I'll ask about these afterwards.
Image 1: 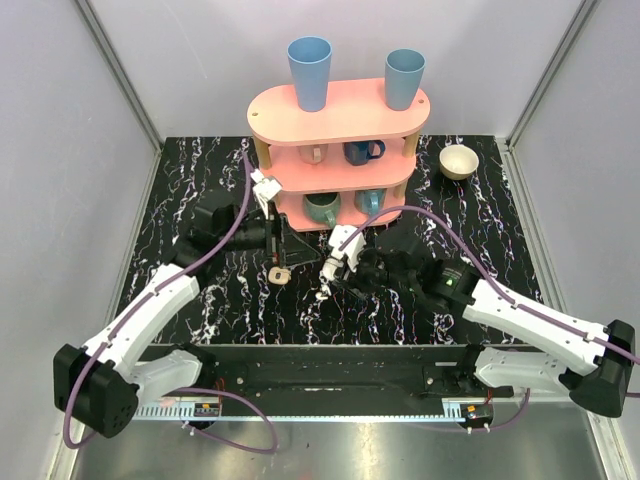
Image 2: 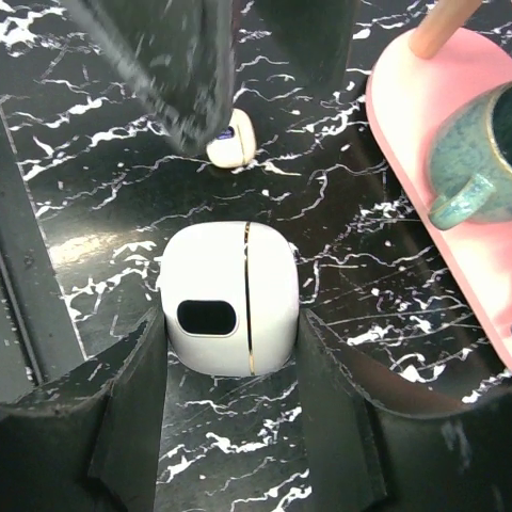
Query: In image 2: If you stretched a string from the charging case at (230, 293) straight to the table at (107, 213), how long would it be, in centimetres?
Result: 26.7 cm
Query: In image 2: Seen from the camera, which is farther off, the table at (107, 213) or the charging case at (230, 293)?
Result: The table
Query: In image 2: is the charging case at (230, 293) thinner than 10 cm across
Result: Yes
